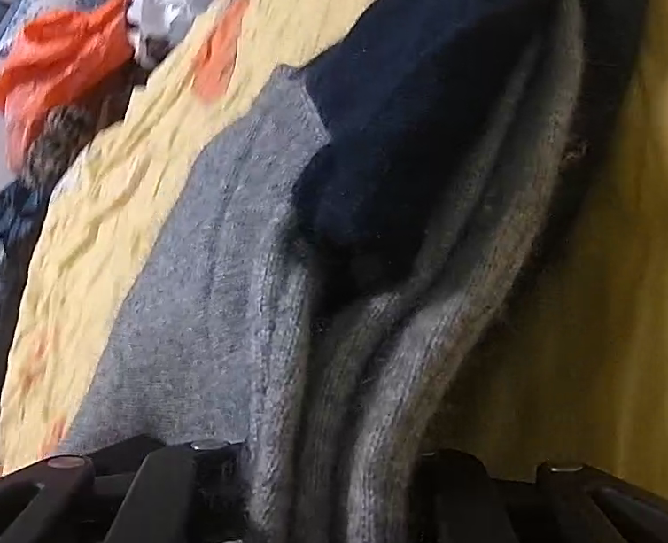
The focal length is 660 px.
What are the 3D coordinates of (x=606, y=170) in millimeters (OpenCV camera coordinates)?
(74, -27, 168)

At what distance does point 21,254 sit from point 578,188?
903 millimetres

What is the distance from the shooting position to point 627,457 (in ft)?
0.433

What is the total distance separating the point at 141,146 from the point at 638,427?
649 mm

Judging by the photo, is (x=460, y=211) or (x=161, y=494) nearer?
(x=161, y=494)

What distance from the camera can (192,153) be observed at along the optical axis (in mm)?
520

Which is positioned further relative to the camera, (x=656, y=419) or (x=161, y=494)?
(x=656, y=419)

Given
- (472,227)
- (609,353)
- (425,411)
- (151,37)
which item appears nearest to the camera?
(425,411)

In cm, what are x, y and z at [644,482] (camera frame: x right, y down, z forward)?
(6.7, 4.5, 12.6)

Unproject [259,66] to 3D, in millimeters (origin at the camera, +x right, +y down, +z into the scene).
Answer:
(-55, -151, 471)

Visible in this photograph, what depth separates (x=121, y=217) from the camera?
0.635 metres

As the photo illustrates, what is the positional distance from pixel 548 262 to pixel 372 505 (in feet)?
0.329

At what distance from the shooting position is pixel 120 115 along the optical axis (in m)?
0.992

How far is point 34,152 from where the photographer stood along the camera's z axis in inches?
38.84

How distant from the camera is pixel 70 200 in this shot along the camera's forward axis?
0.848 meters

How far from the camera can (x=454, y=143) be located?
4.91 inches

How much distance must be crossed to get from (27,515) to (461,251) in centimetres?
8.3

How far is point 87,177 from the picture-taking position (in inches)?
32.76

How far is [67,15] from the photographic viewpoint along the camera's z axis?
105.4 centimetres

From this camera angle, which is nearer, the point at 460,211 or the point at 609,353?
the point at 460,211

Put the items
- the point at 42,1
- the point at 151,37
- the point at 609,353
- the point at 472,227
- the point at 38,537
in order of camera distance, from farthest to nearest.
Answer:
the point at 42,1
the point at 151,37
the point at 609,353
the point at 472,227
the point at 38,537

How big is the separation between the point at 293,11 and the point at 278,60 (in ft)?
0.163

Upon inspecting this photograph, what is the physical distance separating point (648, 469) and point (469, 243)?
6.5cm
